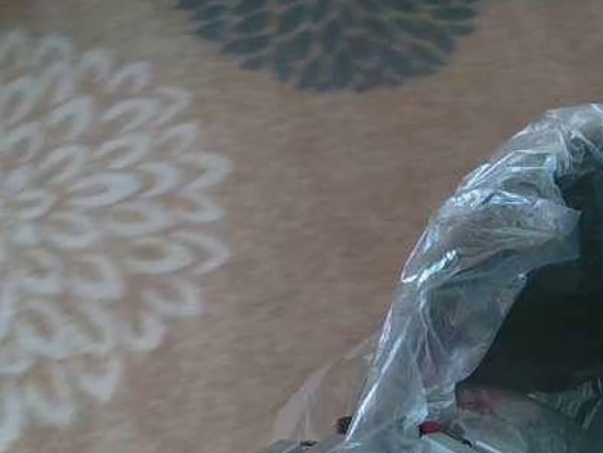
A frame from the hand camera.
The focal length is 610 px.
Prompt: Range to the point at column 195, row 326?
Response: 0.534 m

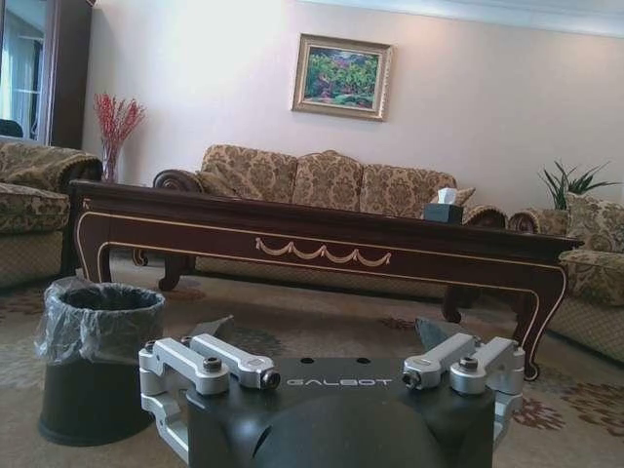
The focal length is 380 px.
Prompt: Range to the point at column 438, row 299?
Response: 2.487 m

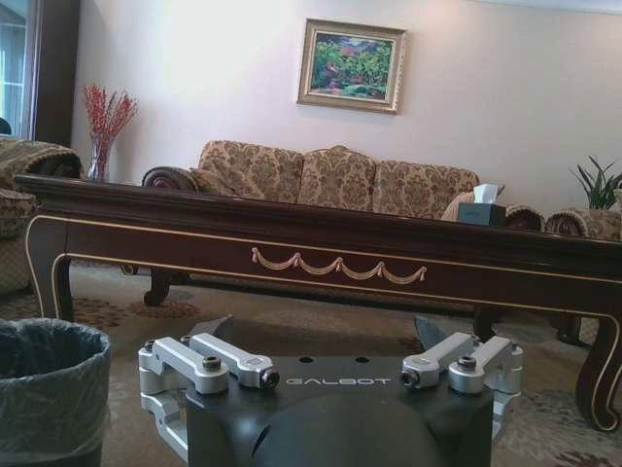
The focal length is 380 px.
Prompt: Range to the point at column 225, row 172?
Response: 2.297 m

